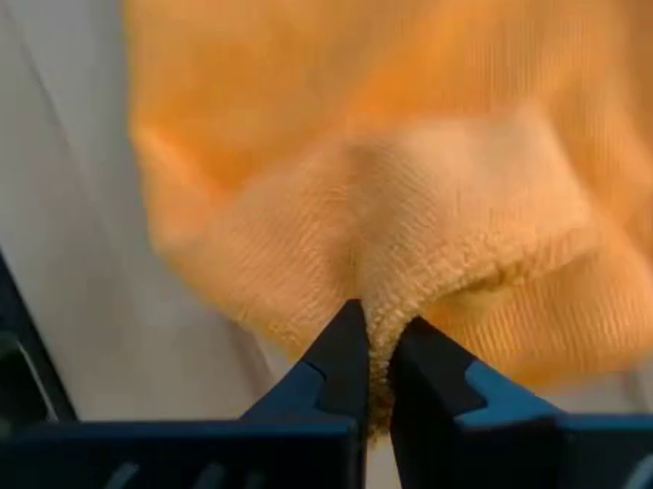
depth reading for the spot at pixel 636,133:
15.2 cm.
distance between the spot at pixel 44,83 and the spot at pixel 124,371:
12.3 cm.
estimated 3D distance, the spot at pixel 389,473 to the spot at pixel 235,124:
15.1 cm.
depth excess of the spot at pixel 389,473 over the spot at pixel 581,111:
4.2 cm.
